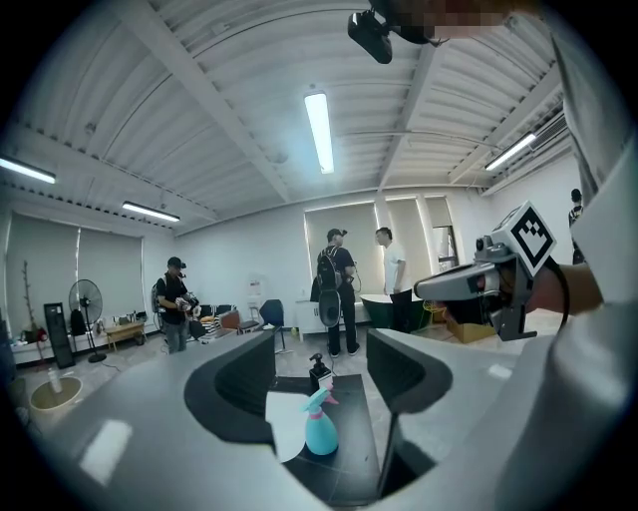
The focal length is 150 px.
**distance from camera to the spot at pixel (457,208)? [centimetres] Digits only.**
266.8

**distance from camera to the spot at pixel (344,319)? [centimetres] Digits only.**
186.3

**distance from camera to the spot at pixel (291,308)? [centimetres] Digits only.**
292.6

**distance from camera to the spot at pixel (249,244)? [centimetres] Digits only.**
312.2

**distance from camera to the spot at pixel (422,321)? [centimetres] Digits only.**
203.4

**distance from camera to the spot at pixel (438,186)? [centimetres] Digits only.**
273.2

